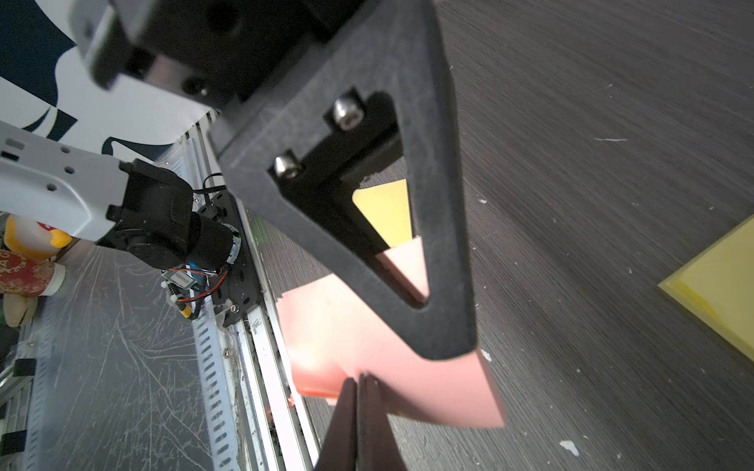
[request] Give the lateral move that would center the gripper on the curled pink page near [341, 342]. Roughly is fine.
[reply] Roughly 8 millimetres to the left for the curled pink page near [341, 342].
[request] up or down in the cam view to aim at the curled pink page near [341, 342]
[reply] Up from the camera's view.
